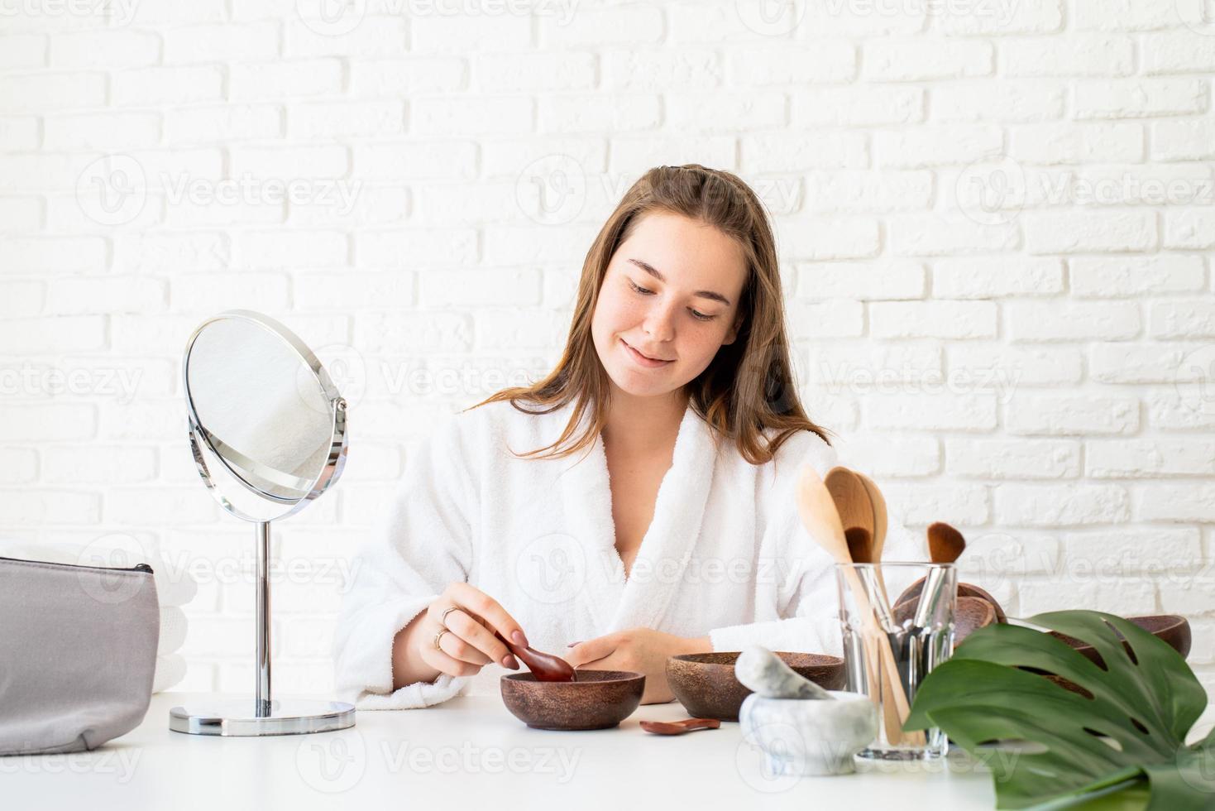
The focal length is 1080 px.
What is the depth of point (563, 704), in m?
0.899
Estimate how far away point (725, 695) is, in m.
0.933
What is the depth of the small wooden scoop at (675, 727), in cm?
88.8
